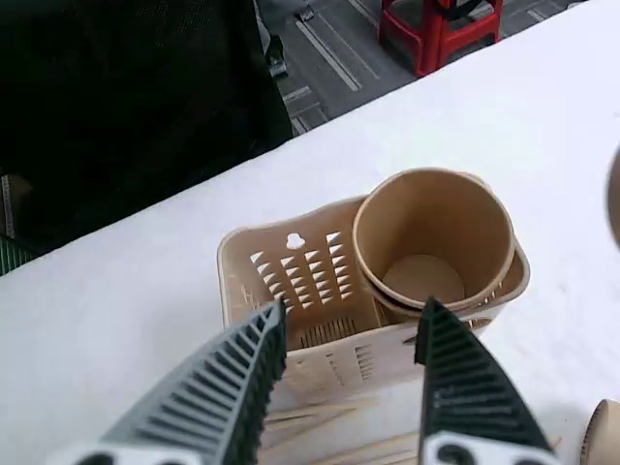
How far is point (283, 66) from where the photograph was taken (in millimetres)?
730

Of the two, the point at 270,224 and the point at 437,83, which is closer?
the point at 270,224

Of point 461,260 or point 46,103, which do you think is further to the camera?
point 46,103

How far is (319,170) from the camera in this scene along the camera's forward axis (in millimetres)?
447

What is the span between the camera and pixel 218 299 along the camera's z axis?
395 mm

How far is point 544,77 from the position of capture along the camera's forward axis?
18.03 inches

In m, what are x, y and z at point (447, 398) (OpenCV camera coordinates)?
(0.028, 0.034, 0.090)

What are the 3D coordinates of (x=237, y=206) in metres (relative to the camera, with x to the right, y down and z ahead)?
(-0.073, -0.025, 0.440)

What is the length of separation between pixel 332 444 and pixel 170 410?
0.269 meters

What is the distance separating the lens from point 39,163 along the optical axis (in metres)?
0.637

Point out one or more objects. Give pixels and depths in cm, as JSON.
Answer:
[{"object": "basket", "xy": [292, 275], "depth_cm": 29.2}]

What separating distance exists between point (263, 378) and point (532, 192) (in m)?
0.366

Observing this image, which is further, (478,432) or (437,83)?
(437,83)

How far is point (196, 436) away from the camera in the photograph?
81mm

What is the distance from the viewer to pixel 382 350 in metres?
0.242

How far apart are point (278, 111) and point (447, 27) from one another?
912 mm

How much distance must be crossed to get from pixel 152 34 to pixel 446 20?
1.143m

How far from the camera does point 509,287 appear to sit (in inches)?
8.23
